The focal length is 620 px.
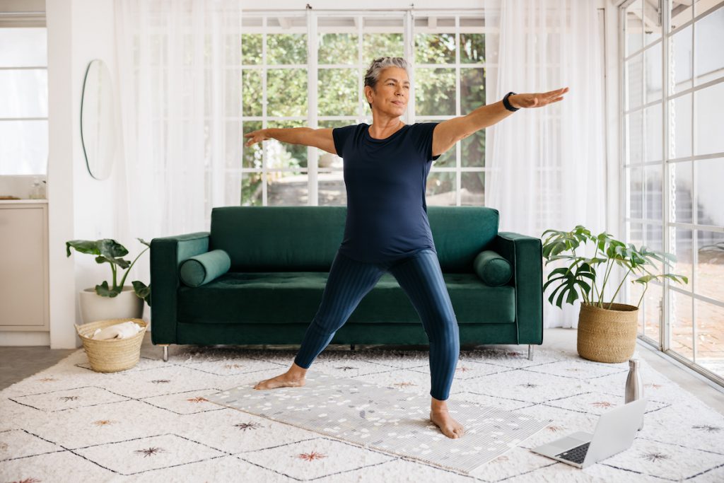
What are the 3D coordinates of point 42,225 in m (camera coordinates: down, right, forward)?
(-0.10, -2.03, 3.95)

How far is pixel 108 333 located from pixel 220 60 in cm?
218

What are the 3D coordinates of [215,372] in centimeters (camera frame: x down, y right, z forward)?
(69, -77, 328)

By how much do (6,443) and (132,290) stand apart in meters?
1.71

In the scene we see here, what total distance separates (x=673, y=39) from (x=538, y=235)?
1535mm

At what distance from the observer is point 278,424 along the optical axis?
2.47m

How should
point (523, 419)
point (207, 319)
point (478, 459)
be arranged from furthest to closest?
point (207, 319) > point (523, 419) > point (478, 459)

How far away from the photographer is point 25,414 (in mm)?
2596

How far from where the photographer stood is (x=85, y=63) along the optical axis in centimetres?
406

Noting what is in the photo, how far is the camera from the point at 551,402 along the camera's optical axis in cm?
275

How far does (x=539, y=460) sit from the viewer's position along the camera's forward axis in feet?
6.93

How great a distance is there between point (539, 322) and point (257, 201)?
2339 mm

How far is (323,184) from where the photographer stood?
477cm

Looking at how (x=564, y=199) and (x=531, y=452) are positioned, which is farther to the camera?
(x=564, y=199)

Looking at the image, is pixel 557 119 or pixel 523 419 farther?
pixel 557 119

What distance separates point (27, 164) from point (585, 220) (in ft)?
13.4

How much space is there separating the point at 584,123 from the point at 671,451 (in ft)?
9.26

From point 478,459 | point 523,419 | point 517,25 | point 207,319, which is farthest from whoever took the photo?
point 517,25

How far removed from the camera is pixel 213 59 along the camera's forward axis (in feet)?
14.7

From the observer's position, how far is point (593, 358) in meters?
3.49

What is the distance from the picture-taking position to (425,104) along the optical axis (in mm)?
4723

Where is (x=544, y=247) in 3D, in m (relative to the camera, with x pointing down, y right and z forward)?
(0.04, 1.06, 3.61)

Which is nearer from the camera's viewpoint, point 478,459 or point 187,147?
point 478,459
